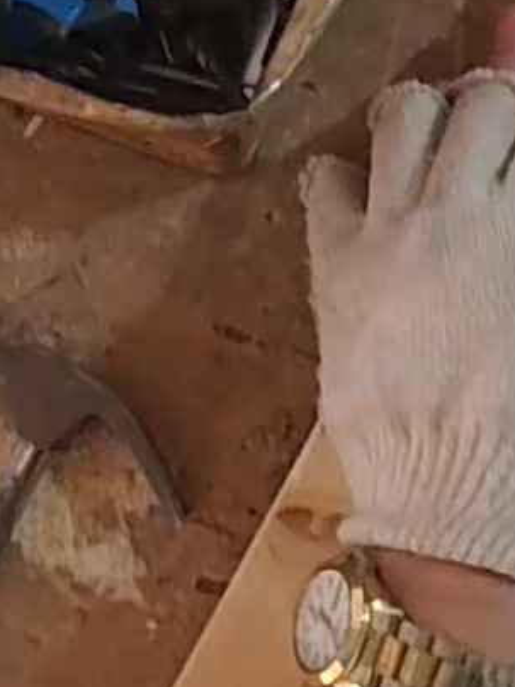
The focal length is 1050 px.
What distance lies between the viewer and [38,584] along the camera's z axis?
0.363m

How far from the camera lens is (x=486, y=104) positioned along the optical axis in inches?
12.27

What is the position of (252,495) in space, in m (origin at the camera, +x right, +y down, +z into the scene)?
(-0.002, 0.050, 0.364)

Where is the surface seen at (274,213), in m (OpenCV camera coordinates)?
(0.006, -0.045, 0.363)

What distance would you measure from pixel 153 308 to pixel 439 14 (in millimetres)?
141

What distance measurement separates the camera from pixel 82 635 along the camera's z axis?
1.194 ft

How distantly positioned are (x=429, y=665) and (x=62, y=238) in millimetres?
177

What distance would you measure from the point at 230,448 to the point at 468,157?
127mm

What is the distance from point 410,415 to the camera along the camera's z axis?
29.8 centimetres

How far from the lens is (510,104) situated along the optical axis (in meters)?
0.314

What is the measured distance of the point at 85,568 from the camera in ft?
1.191

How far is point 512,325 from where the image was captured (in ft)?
0.928

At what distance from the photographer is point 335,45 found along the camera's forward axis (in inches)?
14.32

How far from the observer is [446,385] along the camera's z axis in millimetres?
290

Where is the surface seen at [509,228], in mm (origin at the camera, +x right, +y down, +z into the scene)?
(65, -30, 281)

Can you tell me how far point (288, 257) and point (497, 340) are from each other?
98 mm
